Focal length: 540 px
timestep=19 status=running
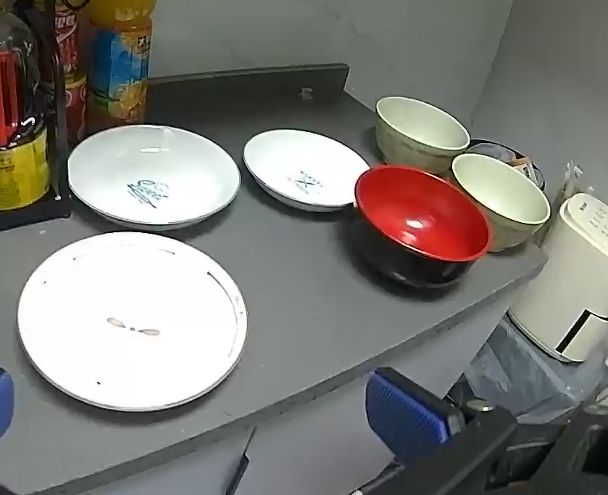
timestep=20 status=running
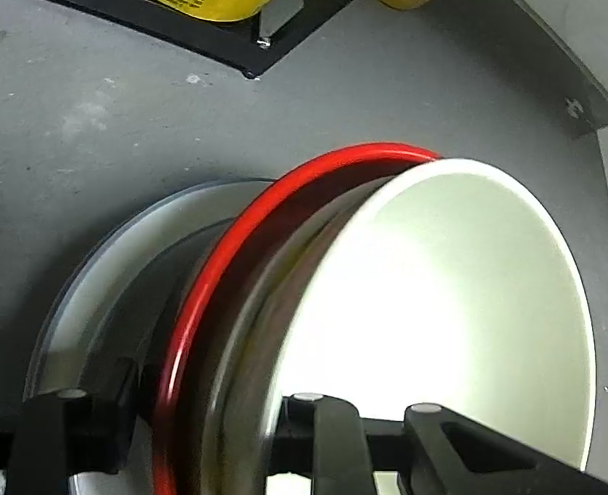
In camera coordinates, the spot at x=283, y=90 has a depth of 30.0 centimetres.
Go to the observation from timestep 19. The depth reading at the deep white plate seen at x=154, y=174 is 63.1 centimetres.
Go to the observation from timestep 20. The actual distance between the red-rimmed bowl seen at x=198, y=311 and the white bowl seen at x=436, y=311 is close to 11.0 centimetres.
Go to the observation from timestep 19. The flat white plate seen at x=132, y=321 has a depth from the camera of 45.9 centimetres.
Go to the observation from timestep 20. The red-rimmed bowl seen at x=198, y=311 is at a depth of 13.1 centimetres.
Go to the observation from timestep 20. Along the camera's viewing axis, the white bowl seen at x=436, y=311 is 20.7 centimetres out.
